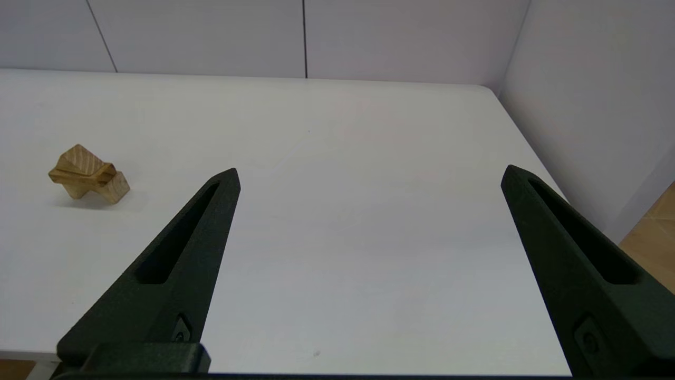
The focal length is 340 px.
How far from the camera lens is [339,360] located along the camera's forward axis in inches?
11.16

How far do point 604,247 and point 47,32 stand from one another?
2.955 ft

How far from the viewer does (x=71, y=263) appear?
1.139ft

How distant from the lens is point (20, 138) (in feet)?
1.73

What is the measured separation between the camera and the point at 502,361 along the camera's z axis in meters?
0.28

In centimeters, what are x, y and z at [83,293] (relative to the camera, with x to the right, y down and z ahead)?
(-22.0, 9.1, 32.2)

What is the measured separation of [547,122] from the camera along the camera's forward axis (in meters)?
0.52

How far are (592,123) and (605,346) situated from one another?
0.50m

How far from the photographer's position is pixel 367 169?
0.48 meters

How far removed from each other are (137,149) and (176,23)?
0.925ft

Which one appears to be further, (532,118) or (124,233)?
(532,118)

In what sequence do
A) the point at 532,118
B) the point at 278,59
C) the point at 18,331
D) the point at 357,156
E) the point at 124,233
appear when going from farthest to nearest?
the point at 278,59, the point at 532,118, the point at 357,156, the point at 124,233, the point at 18,331

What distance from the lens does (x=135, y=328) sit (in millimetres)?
66

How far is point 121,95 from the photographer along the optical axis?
638 mm

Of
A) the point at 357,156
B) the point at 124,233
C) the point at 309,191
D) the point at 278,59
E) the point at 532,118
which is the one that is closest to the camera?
the point at 124,233

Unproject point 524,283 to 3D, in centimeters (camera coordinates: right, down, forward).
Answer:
(22.8, 8.6, 34.3)

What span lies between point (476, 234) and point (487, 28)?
0.42 meters

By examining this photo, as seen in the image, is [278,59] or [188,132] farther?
[278,59]

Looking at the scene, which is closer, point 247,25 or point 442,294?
point 442,294

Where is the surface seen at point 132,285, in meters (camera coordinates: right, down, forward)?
(-0.039, 0.019, 0.075)

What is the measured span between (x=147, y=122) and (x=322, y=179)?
32.8 centimetres

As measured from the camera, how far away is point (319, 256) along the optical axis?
367mm

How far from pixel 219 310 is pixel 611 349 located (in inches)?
11.68
